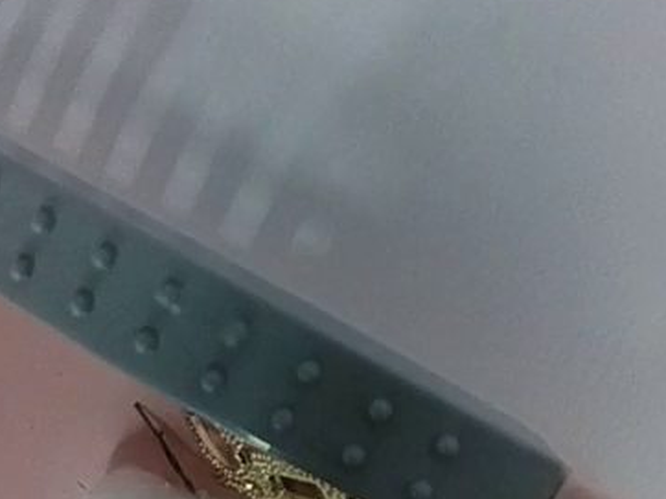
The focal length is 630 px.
> Range to the surface at x=576, y=312? In mm, please. No need to be exact. Answer in a sentence.
It's about 131 millimeters away.
> Need depth of the surface at x=571, y=343 from the camera. In mm, please. No need to be exact. Answer in a sentence.
It's about 131 millimeters away.
> Tell me the distance from the viewpoint to the surface at x=655, y=453. In mm, please. No need to be exact. Tell me briefly.
About 131 millimeters from the camera.
> Please report the distance between the lens and the surface at x=192, y=111. In mm, please. No need to be exact. Tell me briefly.
Depth: 132 millimeters.
> Is the gap between the camera and the surface at x=59, y=124 smaller than 59 millimeters? Return a boolean.
False
